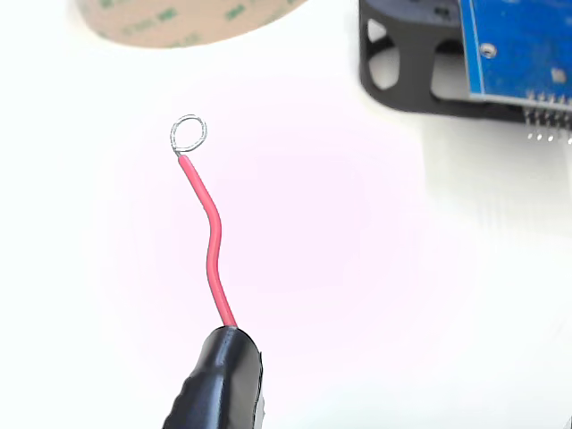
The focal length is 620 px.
- Give me the direct distance from the spot at pixel [113, 379] to the spot at pixel [141, 268]. Measure in inches. Format: JSON
- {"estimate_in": 2.6}
- Given the spot at pixel [46, 188] and the spot at pixel [173, 353], return the one farther from the camera. Format: JSON
- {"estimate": "spot at pixel [46, 188]"}
- How much distance separates the camera from the spot at pixel [456, 214] (inches)? Format: JSON
- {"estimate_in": 13.0}
